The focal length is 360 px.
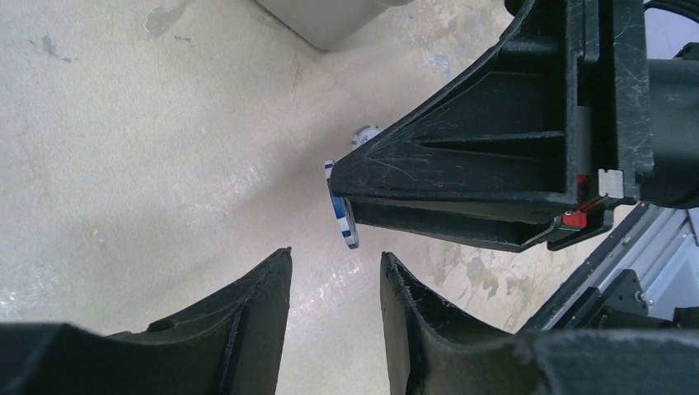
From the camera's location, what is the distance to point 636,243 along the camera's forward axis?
0.48m

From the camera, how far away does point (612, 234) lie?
0.46 m

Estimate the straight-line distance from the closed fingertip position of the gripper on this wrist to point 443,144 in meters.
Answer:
0.06

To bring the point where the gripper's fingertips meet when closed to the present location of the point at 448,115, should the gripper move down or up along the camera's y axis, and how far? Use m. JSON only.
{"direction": "up", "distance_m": 0.055}

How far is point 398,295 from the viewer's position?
9.6cm

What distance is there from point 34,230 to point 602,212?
0.879 ft

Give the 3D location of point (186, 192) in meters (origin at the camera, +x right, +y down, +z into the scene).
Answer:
(-0.109, -0.005, 0.228)

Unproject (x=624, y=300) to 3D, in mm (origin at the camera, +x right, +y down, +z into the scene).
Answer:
(340, 127, 442)

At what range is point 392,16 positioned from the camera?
317mm

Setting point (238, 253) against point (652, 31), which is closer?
point (238, 253)

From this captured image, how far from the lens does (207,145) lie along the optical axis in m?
0.24

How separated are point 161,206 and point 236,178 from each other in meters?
0.05

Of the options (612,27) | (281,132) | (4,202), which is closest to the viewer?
(612,27)

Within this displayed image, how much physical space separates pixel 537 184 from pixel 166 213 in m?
0.21

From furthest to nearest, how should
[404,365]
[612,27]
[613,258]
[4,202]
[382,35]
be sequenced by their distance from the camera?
[613,258]
[382,35]
[4,202]
[612,27]
[404,365]

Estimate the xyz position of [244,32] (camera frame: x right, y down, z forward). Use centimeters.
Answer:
(-8.0, -12.1, 25.3)

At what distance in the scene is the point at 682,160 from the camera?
0.12 m

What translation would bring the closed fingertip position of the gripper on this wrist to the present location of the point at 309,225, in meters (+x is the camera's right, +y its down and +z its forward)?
(-0.026, -0.005, 0.118)

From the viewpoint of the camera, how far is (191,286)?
22.6 cm

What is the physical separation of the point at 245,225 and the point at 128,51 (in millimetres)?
131

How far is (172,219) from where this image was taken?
223 millimetres

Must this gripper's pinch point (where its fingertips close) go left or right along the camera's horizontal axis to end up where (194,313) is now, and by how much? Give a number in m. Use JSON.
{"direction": "left", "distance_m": 0.030}

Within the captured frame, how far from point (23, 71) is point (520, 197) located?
10.20 inches

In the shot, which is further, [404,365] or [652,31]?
[652,31]

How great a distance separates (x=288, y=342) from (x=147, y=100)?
0.614ft

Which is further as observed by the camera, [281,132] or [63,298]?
[281,132]

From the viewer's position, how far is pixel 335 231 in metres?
0.28
